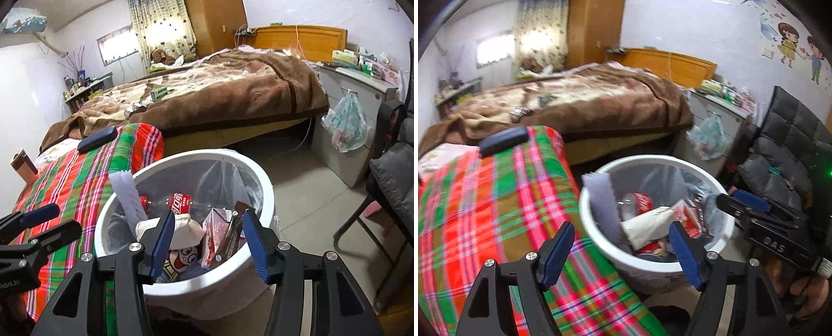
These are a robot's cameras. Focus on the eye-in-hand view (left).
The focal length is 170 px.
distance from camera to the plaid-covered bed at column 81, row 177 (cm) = 30.9
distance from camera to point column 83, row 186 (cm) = 28.3
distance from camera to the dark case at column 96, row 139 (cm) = 40.7
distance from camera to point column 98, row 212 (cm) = 22.1
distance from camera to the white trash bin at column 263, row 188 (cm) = 18.1
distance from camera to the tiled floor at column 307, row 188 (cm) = 75.2
